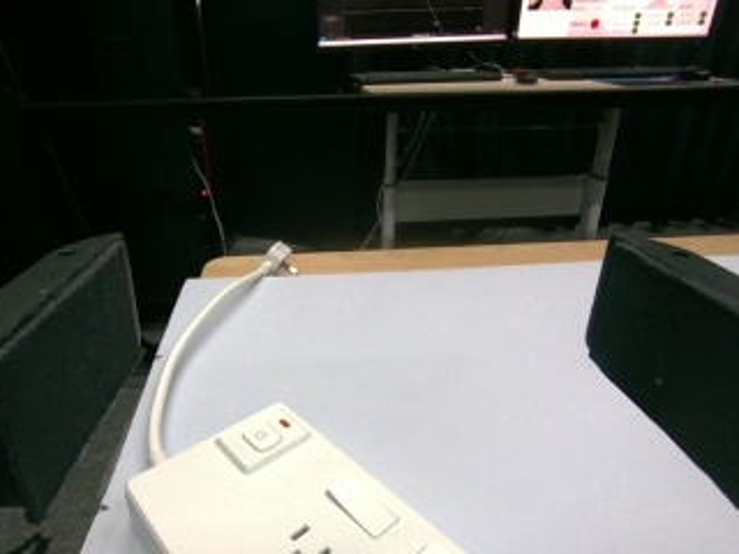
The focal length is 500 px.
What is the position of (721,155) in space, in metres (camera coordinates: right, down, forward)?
(1.601, -0.554, 2.427)

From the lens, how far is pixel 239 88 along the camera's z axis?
184.6 cm

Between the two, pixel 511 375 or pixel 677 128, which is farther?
pixel 677 128

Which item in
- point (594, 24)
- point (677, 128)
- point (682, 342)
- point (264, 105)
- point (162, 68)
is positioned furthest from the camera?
point (677, 128)

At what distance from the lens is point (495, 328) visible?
1.299ft

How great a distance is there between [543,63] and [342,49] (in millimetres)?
690

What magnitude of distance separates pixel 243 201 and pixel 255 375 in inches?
71.77

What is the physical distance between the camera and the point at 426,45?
5.228ft

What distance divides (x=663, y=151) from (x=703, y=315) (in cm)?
272.0

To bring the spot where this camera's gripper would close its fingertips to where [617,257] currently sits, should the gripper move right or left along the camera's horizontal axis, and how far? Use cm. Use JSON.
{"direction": "right", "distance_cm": 4.3}

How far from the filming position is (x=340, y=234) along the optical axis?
81.54 inches

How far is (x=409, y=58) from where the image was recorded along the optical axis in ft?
5.51

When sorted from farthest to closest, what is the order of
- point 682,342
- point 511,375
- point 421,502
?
point 511,375 > point 421,502 > point 682,342

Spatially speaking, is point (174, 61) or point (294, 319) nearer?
point (294, 319)

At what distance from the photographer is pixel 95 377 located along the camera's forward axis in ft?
0.27

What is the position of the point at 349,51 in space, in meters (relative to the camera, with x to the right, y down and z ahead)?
(-0.066, -0.722, 1.605)

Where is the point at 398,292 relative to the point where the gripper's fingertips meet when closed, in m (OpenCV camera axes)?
(0.025, 0.011, 0.339)

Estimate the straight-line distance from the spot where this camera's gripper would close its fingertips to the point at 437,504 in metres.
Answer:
0.17

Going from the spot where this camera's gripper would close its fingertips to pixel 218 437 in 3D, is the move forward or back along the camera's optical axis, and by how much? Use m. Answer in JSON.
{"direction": "forward", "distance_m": 0.120}

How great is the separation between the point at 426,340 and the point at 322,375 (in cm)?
8.8

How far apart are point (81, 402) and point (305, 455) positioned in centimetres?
16.4

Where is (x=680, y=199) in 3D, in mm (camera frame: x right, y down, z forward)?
(1455, -365, 2486)

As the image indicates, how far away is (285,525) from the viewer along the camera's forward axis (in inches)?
7.64

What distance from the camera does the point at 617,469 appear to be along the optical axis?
26.8 cm

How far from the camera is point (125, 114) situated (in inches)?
42.94

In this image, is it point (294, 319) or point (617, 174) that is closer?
point (294, 319)

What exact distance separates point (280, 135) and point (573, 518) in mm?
1871
